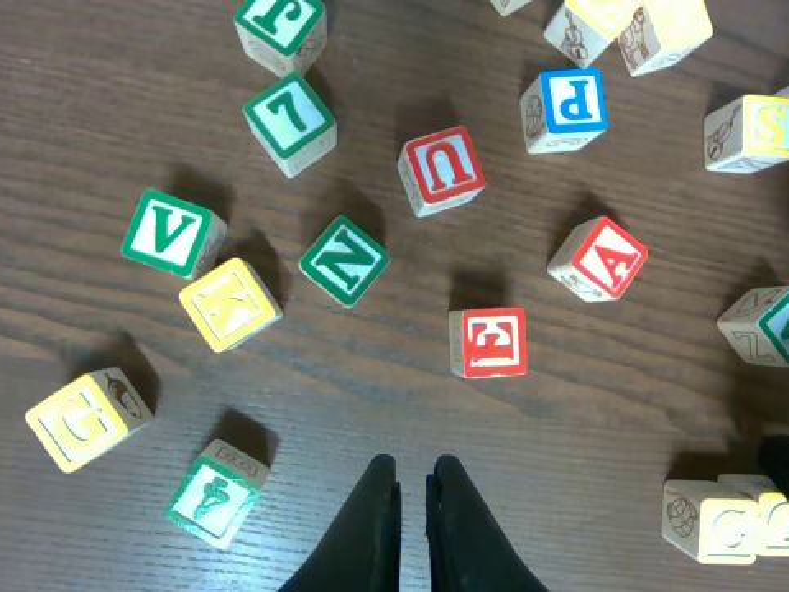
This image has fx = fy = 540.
(1) Tap the green picture cube at <346, 260> on its left side, camera view. Does the green picture cube at <346, 260> end up closer or farther, relative to the cropped cube at <217, 495>?
Solution: farther
(2) If you removed whichever of the cropped cube at <217, 495> or the green picture cube at <346, 260> is further right in the image, which would remain?
Solution: the cropped cube
(3) A caption banner slides in from one edge of the photo. From which edge, top or bottom, must it come to cover the cropped cube at <217, 495> before the green picture cube at <346, 260>?
Solution: bottom
